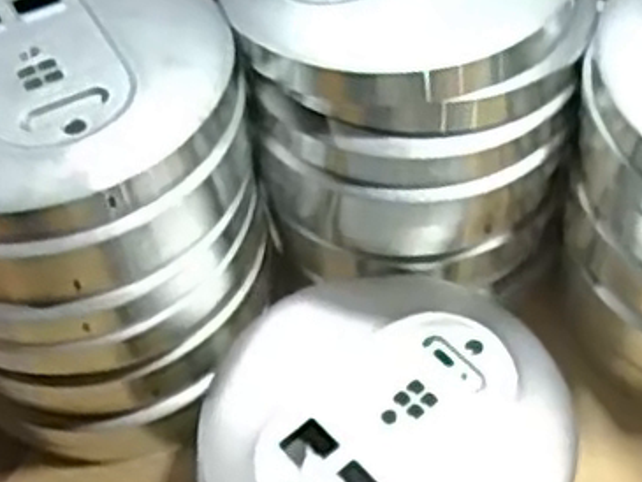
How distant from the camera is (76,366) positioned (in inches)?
17.01

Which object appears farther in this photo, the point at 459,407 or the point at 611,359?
the point at 611,359

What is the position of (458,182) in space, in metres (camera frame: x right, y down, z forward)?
(0.054, -0.023, 0.425)

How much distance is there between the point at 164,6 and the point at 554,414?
0.207 metres

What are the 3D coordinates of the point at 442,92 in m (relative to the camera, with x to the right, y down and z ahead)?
(0.046, -0.056, 0.406)

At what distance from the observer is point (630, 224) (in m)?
0.406

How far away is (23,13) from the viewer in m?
0.406

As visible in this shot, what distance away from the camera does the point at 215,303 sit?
425 mm

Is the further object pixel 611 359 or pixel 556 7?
pixel 611 359

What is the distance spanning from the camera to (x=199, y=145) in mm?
386

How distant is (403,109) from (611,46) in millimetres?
82

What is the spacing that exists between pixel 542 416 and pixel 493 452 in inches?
0.95

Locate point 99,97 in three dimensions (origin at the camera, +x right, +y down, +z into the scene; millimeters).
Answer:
(-73, -48, 371)

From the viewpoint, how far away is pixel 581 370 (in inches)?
18.53

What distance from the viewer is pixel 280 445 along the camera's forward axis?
39.0cm

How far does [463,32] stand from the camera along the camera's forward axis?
1.283 feet

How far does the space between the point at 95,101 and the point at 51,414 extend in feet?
0.458

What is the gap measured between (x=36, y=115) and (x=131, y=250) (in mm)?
62

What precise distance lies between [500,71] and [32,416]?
23.0cm

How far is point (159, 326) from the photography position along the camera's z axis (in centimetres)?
42.1
